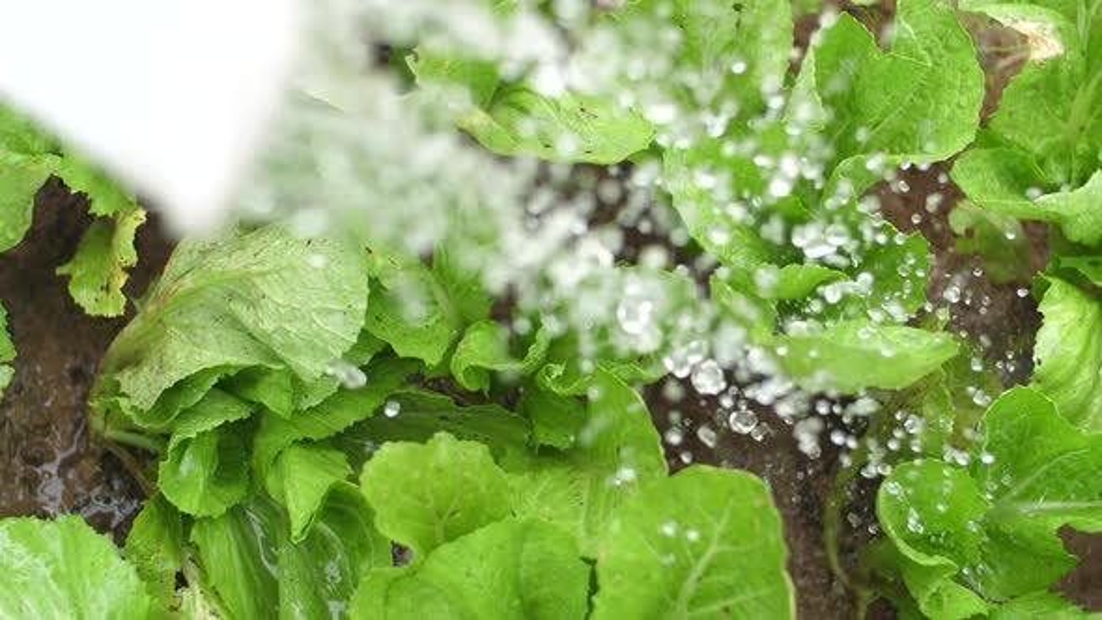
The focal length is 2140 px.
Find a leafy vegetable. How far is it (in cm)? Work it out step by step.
Pixel: (236, 299)
Endpoints: (105, 361), (363, 271)
Size in the image = √((363 - 105)² + (361 - 271)²) = 273 px
True size ≈ 13.6 cm
Distance from the camera = focal length × true size / size in the image = 2140 × 13.6 / 273 = 106.6 cm
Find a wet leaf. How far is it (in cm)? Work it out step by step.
Pixel: (434, 492)
Endpoints: (365, 493), (507, 488)
Size in the image = √((507 - 365)² + (493 - 488)²) = 142 px
True size ≈ 6.7 cm
Distance from the camera = focal length × true size / size in the image = 2140 × 6.7 / 142 = 101.0 cm
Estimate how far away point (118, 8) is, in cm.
123.5
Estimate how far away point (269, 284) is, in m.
1.06
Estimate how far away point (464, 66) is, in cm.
113.6
